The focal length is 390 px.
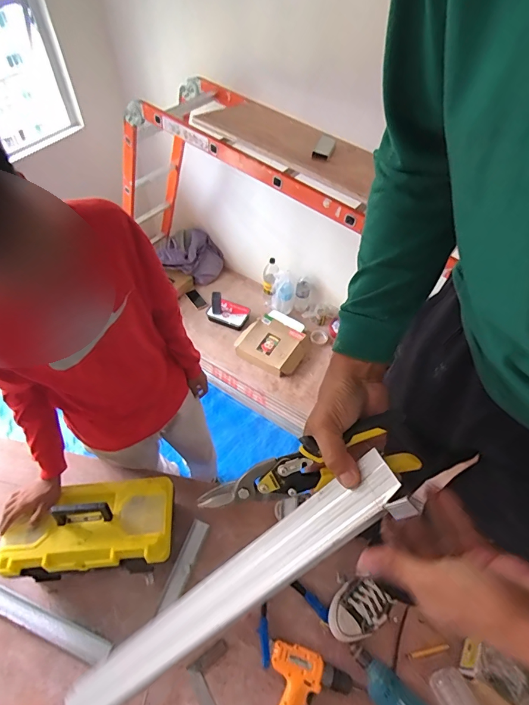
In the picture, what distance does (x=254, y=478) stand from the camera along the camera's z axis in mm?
433

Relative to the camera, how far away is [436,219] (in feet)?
1.23

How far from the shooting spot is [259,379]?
206.3 centimetres

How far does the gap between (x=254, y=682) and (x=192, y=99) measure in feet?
6.35

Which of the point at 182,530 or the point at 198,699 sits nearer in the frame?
the point at 198,699

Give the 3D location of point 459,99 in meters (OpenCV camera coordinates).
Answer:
(0.122, -0.160, 0.253)

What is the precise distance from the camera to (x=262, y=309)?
2.31 meters

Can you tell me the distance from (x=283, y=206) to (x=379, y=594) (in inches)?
65.37

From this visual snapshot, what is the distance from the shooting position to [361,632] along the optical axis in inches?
37.67

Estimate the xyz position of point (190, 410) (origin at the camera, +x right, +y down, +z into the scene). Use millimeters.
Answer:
(-245, 189, 1269)

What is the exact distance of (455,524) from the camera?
38.7 centimetres

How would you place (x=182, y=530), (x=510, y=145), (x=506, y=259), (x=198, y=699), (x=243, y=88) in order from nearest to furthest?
(x=510, y=145)
(x=506, y=259)
(x=198, y=699)
(x=182, y=530)
(x=243, y=88)

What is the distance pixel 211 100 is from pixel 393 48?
1.48m

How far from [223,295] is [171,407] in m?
1.23

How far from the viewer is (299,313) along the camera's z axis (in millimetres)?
2386

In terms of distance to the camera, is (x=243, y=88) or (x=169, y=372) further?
(x=243, y=88)

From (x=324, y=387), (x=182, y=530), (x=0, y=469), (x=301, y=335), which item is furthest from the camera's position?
(x=301, y=335)

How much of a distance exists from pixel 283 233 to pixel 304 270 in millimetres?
241

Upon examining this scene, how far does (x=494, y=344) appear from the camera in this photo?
0.31m

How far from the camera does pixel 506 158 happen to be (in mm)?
224

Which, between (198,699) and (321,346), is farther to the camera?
(321,346)

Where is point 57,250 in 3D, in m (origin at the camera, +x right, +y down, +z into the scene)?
(-0.389, -0.192, 0.717)

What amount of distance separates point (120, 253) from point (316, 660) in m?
1.01
